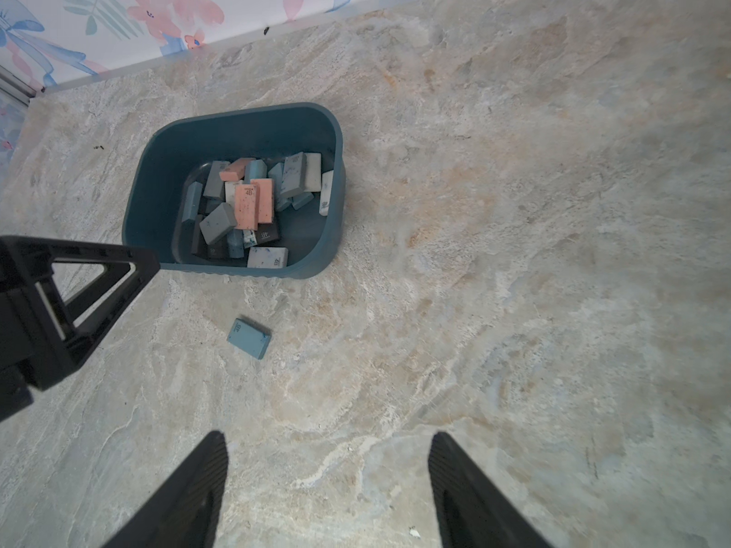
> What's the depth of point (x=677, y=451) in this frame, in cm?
Approx. 24.2 cm.
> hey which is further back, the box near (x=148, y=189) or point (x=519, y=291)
The box near (x=148, y=189).
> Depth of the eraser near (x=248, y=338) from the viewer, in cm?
Approx. 31.4 cm.
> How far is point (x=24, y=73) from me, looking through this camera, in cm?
Approx. 51.4 cm.
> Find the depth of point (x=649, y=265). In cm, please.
Approx. 27.2 cm.
